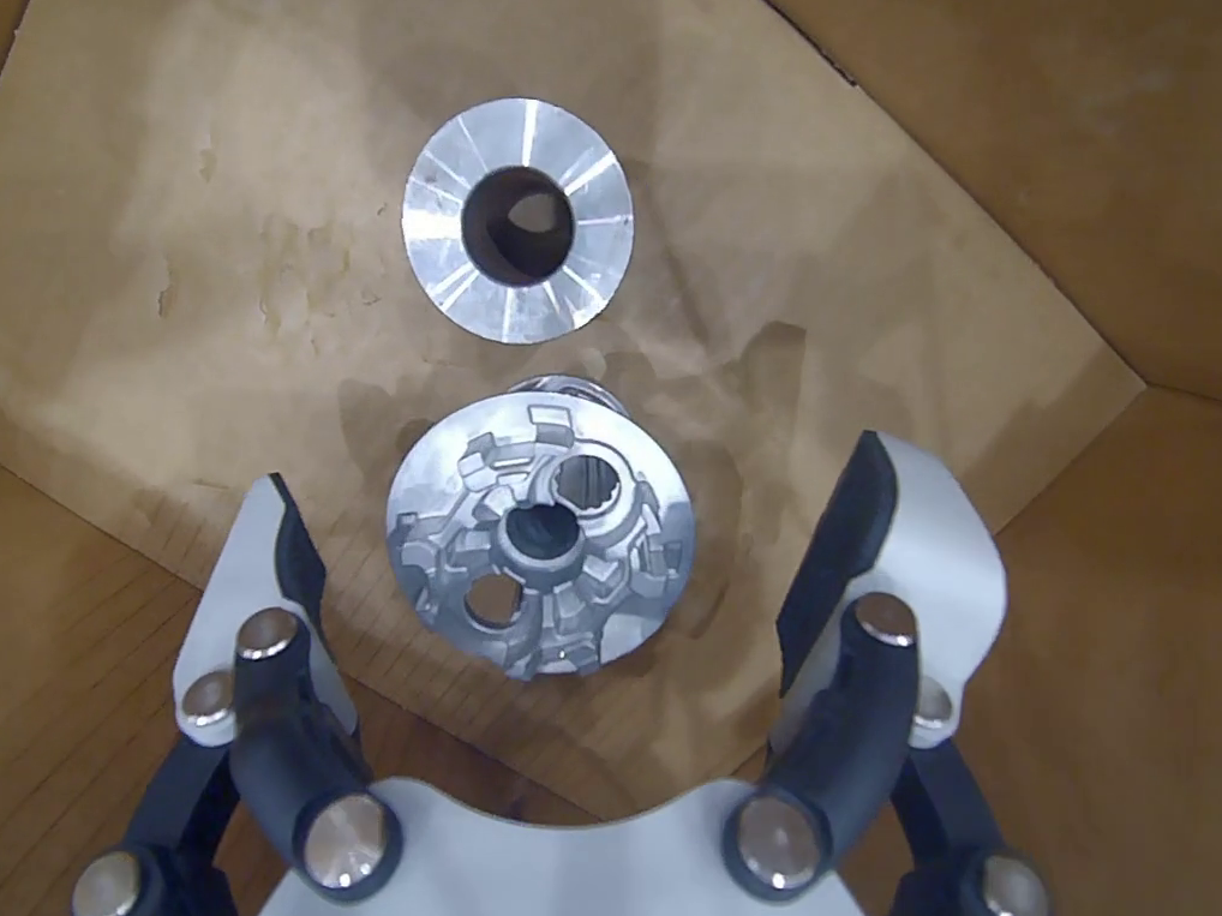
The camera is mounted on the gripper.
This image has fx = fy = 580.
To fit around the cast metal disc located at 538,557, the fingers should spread 5.4 centimetres.
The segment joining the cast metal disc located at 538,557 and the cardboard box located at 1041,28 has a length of 11.2 centimetres.
